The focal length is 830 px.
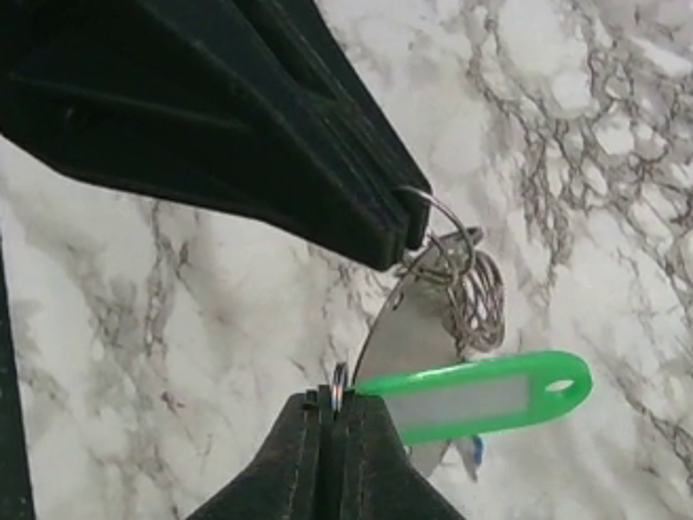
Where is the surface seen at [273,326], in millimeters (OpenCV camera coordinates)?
(-38, 36, 440)

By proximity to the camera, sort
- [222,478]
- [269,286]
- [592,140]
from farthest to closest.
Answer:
1. [592,140]
2. [269,286]
3. [222,478]

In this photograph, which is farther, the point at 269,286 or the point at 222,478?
the point at 269,286

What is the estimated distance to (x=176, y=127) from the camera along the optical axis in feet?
0.53

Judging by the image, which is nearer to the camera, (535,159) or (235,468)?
(235,468)

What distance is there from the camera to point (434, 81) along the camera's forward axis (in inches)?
20.43

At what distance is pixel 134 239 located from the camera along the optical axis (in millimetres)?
479

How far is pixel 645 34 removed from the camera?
523 millimetres

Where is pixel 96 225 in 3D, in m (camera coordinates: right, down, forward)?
(-0.145, -0.020, 0.488)

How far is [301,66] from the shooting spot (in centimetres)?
14.9

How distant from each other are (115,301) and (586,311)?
0.832 ft

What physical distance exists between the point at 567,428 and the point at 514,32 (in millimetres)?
266

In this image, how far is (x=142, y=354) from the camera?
0.44 metres

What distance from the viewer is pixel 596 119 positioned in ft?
1.61

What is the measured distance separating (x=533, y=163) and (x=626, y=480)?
7.46 inches

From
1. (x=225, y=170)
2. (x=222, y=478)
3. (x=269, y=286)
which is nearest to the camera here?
(x=225, y=170)

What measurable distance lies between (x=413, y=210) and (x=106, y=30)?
64 mm

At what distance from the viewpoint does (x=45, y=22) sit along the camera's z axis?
0.15 m

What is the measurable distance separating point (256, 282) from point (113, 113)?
29.6 cm

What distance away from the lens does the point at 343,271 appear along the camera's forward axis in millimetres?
454

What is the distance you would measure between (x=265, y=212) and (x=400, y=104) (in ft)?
1.18

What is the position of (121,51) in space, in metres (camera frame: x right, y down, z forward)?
(-0.040, -0.037, 0.153)

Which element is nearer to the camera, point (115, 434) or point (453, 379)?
point (453, 379)
